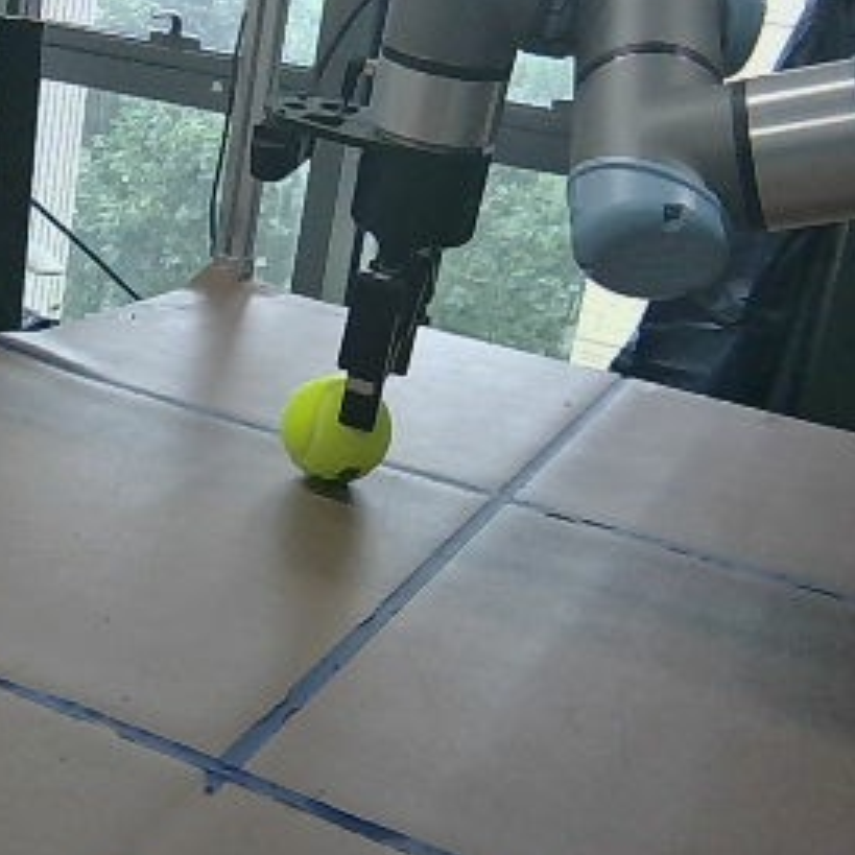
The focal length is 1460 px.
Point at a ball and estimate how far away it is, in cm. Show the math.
Position in the image: (324, 449)
Edges: (292, 401), (378, 464)
Span in the image = sqrt((378 - 292)^2 + (464 - 401)^2) = 107 px
Physical span ≈ 6.5 cm
Distance = focal length * physical span / span in the image = 1460 * 6.5 / 107 = 88.7 cm
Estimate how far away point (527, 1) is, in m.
0.75
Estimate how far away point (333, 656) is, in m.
0.68
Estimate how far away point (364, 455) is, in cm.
88.3
